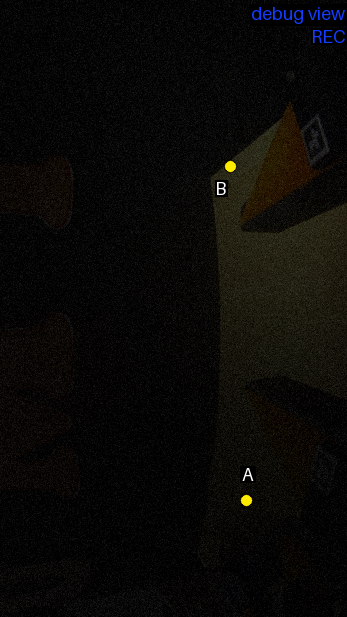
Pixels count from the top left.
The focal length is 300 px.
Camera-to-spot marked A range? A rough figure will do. Looks like 21 inches.
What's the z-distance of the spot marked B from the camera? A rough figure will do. Somewhere near 24 inches.
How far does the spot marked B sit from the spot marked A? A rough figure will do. Approximately 29 inches.
